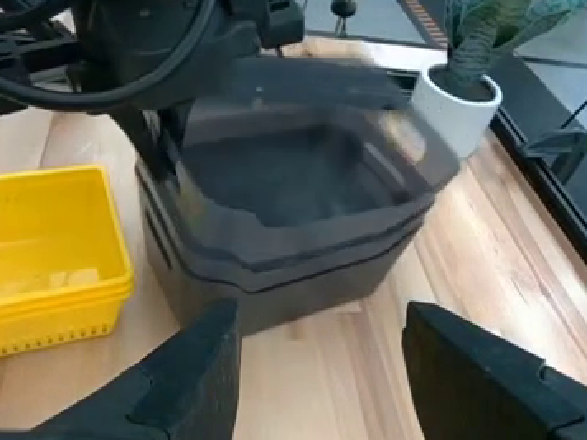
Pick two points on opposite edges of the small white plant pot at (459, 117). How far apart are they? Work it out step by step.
True size ~ 8.8 cm
Opposite edges: (416, 86), (488, 124)
Size in the image = sqrt((488 - 416)**2 + (124 - 86)**2) = 81 px
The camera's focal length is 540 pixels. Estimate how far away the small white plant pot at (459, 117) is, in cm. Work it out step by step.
Distance from the camera = focal length * true size / size in the image = 540 * 8.8 / 81 = 58.7 cm
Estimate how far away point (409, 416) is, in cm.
37.7
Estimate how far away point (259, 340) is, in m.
0.397
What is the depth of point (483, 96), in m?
0.590
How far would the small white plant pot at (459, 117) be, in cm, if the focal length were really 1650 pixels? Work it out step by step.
Distance from the camera = focal length * true size / size in the image = 1650 * 8.8 / 81 = 179.3 cm
